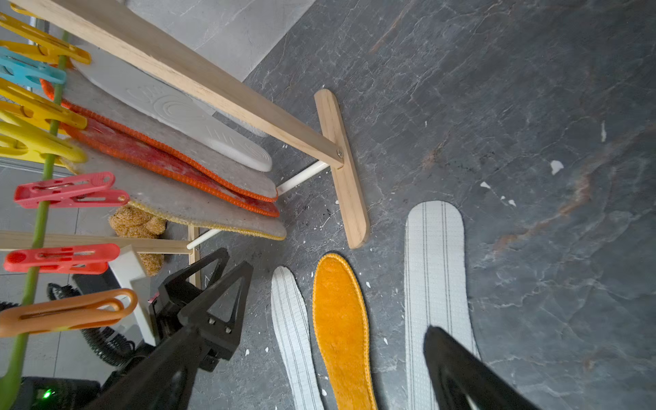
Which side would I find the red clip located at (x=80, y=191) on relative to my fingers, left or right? left
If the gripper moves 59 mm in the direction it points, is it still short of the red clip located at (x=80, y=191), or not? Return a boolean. true
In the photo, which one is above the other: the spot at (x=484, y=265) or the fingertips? the spot at (x=484, y=265)
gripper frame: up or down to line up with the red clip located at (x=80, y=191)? up
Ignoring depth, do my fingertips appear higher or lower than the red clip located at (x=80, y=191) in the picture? lower
